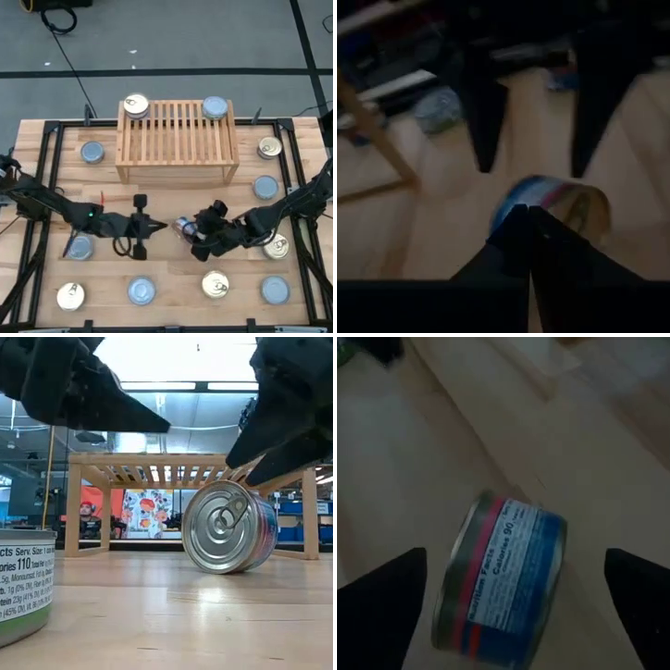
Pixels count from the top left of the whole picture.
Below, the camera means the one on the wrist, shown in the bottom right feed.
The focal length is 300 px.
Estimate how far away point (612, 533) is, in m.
0.208
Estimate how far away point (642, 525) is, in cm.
20.9
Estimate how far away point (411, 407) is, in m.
0.290
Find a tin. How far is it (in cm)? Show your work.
Pixel: (499, 579)
Edges: (447, 565), (553, 598)
Size in the image = √((553 − 447)² + (598 − 565)²) = 111 px
True size ≈ 4.5 cm
Depth = focal length × true size / size in the image = 300 × 4.5 / 111 = 12.2 cm
